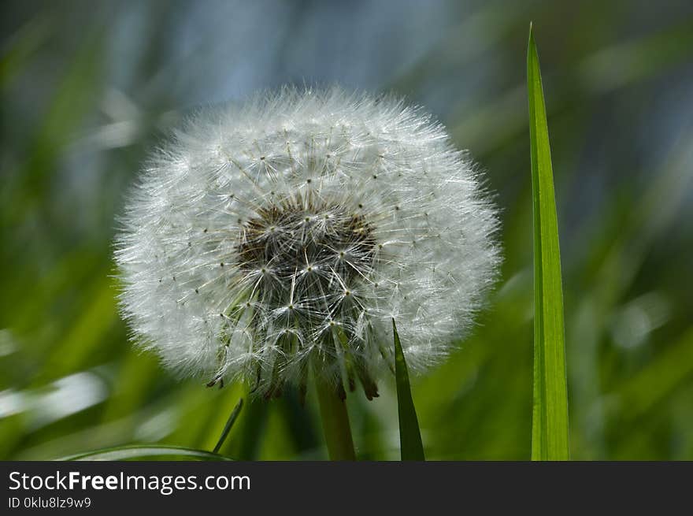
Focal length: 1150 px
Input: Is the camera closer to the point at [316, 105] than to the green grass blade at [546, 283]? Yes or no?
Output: no
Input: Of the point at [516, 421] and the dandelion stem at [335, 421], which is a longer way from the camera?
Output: point at [516, 421]
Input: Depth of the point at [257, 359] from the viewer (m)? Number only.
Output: 0.148
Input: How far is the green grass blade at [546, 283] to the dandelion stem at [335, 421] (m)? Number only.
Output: 0.033
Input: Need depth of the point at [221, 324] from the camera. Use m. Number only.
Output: 0.155
